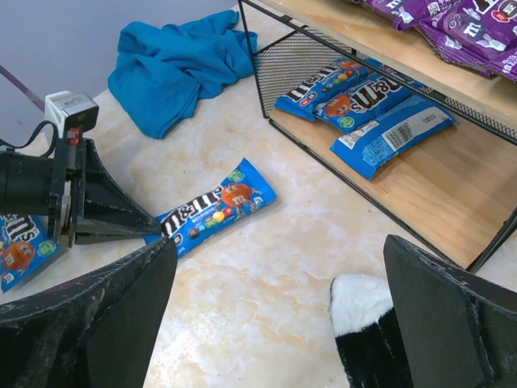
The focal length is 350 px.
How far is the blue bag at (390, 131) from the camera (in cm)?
38.5
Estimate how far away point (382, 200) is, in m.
0.348
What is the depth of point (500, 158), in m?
0.356
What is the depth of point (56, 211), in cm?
30.0
